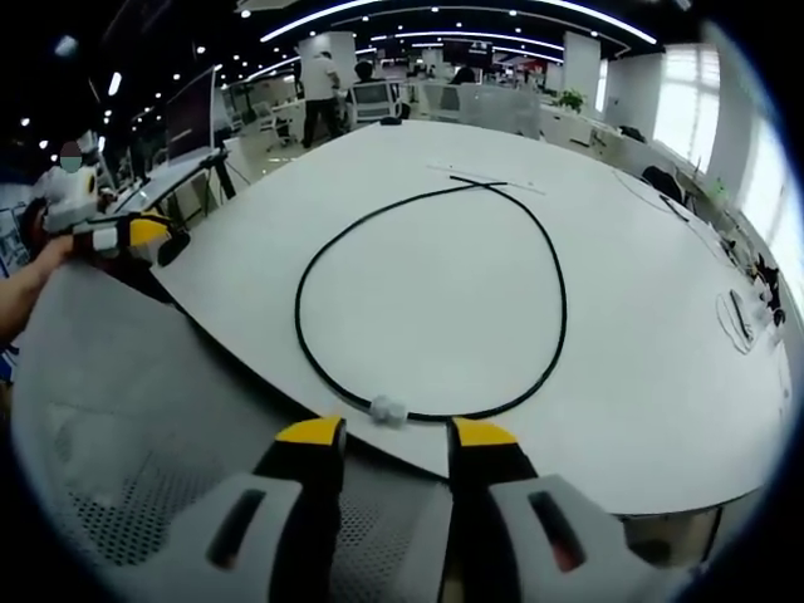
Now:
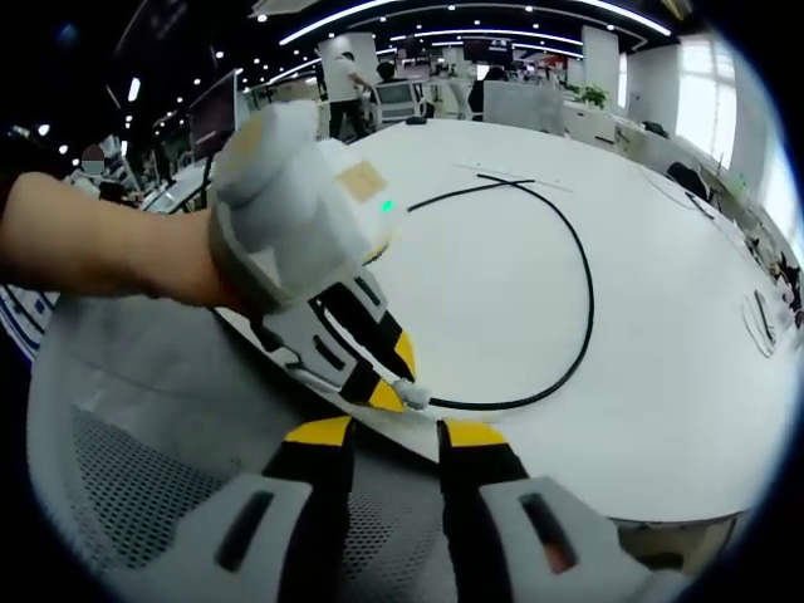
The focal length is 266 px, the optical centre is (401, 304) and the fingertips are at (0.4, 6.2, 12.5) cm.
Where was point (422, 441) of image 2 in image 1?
[402, 445]
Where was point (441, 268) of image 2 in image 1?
[412, 270]
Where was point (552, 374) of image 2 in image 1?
[528, 376]
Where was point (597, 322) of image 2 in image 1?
[570, 323]
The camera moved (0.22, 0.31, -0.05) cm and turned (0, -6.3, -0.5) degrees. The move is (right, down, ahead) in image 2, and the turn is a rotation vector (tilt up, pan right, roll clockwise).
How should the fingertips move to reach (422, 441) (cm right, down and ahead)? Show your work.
Same point in image 1: (402, 445)
Lens distortion: small
With the camera's turn undone = (402, 445) rotated by (0, 6.3, 0.5) degrees = (430, 446)
Disparity in x = 430 − 422 = 8 px, too small to triangulate
Depth by eye ≈ 20.2 cm
Right of the camera ≈ 1.8 cm
Down from the camera ≈ 11.5 cm
From the fingertips = (right, down, depth) − fingertips = (1.8, 11.5, 20.2) − (0.4, 6.2, 12.5) = (1.4, 5.3, 7.7) cm
If I closed now, would that point be between the fingertips? no
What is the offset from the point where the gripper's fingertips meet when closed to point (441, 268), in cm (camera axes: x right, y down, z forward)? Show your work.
Same point in image 1: (412, 270)
Lens distortion: small
With the camera's turn undone = (412, 270) rotated by (0, 6.3, 0.5) degrees = (442, 270)
Disparity in y = 270 − 268 = 2 px, too small to triangulate
Depth by eye ≈ 33.4 cm
Right of the camera ≈ 5.1 cm
Down from the camera ≈ -4.7 cm
From the fingertips = (right, down, depth) − fingertips = (5.1, -4.7, 33.4) − (0.4, 6.2, 12.5) = (4.7, -10.9, 20.9) cm
If I closed now, would that point be between the fingertips? no
